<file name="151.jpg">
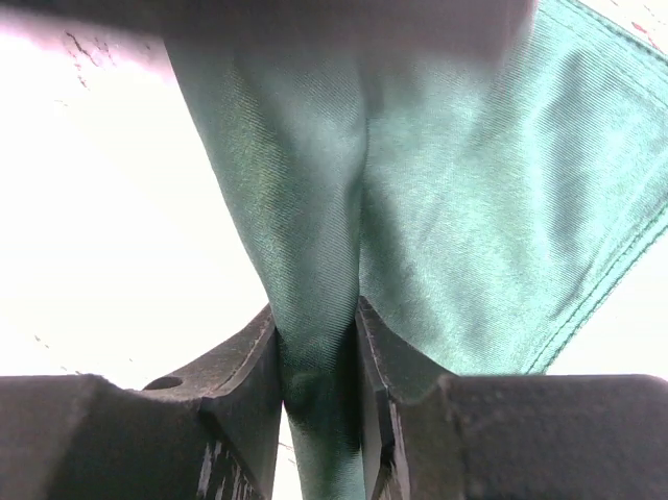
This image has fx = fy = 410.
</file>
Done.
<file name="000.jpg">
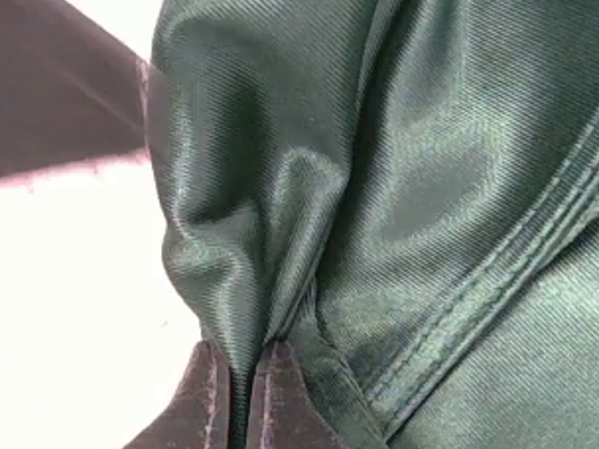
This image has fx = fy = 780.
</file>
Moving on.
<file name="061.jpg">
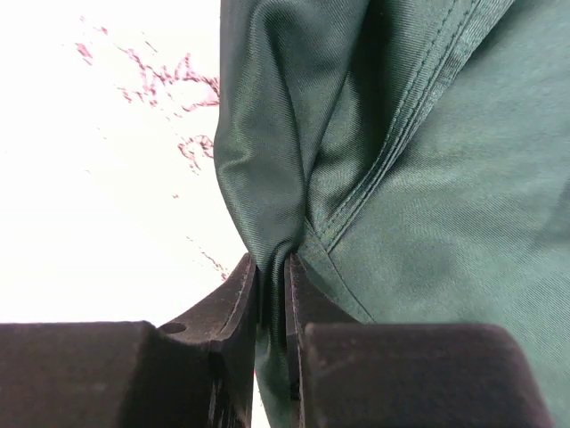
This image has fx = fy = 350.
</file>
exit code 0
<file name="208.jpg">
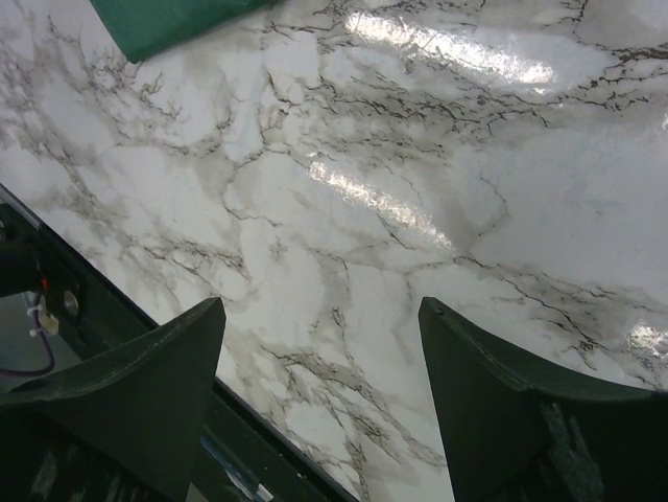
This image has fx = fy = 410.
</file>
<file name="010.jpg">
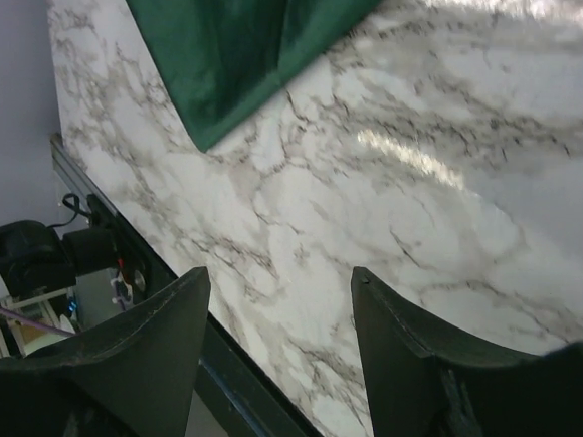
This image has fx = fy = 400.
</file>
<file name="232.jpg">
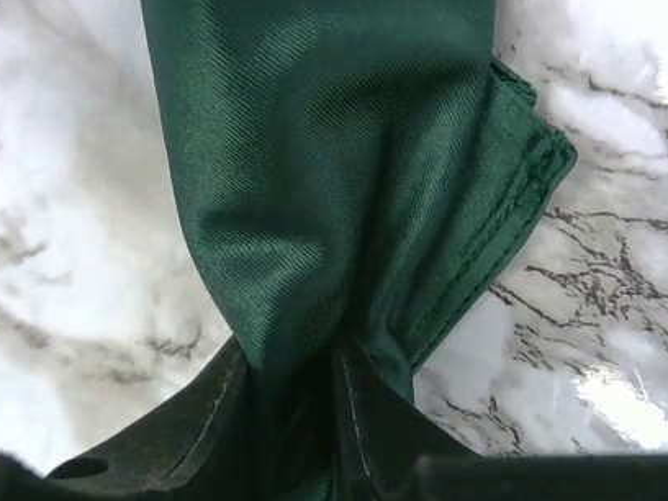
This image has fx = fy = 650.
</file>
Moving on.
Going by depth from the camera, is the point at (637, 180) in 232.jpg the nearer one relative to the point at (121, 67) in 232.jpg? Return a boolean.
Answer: true
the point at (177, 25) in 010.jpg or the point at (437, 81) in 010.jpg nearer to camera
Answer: the point at (437, 81) in 010.jpg
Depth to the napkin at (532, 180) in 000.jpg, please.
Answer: 132 mm
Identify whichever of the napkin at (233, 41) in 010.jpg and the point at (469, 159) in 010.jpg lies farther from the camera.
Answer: the napkin at (233, 41) in 010.jpg
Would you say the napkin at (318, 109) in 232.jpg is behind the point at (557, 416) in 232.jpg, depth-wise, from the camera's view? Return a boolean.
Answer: false
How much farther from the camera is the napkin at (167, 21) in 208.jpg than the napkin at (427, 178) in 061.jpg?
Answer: 146 mm
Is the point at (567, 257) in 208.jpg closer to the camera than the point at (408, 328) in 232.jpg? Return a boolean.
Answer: false
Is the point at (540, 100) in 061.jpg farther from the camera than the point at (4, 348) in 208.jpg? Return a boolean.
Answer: false
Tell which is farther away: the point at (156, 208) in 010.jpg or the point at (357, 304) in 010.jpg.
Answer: the point at (156, 208) in 010.jpg
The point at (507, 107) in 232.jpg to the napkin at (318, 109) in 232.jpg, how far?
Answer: 36 mm
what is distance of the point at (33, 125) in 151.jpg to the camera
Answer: 141 mm
